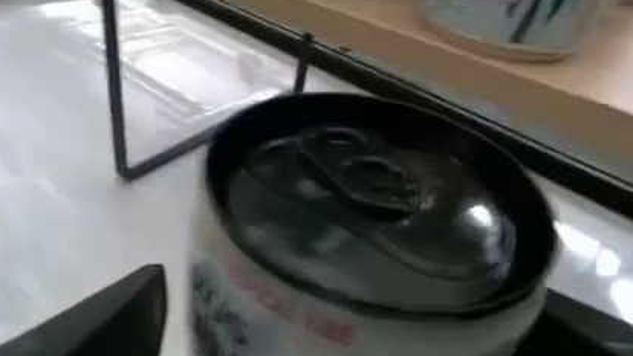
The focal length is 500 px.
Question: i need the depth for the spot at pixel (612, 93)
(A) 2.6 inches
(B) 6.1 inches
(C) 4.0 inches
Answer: B

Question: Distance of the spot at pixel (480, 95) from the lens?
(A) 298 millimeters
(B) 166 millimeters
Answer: B

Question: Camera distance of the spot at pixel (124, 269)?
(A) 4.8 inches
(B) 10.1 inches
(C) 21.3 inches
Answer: B

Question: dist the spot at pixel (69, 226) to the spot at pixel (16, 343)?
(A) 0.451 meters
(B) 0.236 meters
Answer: B

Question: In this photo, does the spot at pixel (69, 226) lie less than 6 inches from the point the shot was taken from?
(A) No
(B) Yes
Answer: A

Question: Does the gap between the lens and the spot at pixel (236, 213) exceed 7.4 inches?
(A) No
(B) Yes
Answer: A

